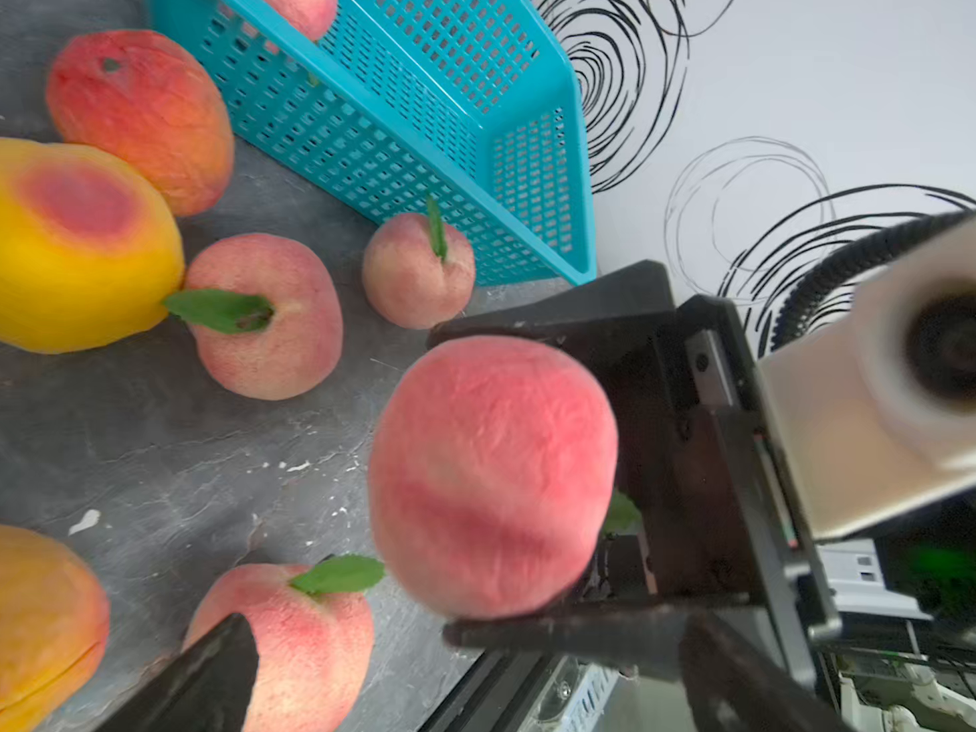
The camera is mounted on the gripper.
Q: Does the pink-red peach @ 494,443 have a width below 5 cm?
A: No
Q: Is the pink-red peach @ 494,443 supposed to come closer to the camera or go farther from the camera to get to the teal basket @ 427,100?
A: Farther
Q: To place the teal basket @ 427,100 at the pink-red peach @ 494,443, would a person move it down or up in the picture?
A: Down
